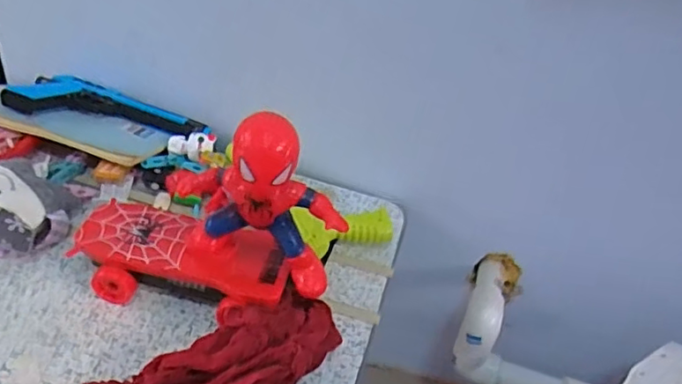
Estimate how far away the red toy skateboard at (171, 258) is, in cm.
54.2
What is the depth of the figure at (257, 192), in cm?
48.0
